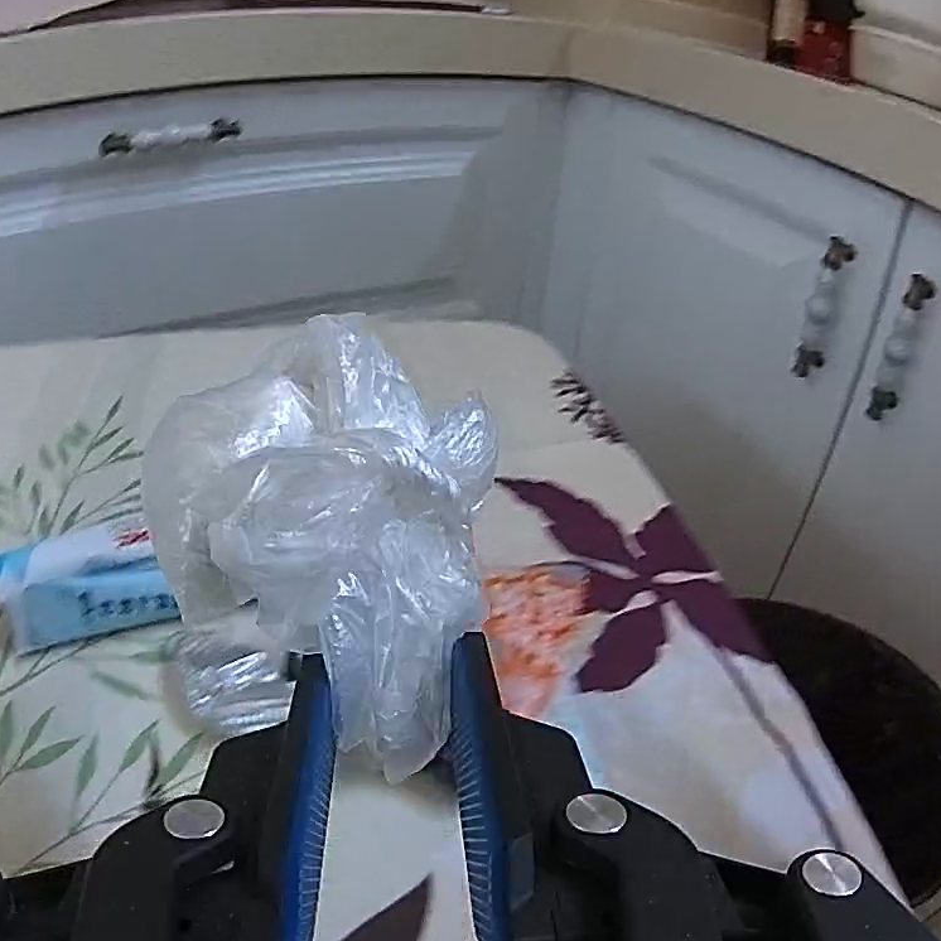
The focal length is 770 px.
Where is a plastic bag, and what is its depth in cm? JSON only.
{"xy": [307, 492], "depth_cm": 11.3}
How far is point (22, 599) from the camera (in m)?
0.228
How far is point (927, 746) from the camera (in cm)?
42.7
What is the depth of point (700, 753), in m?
0.217
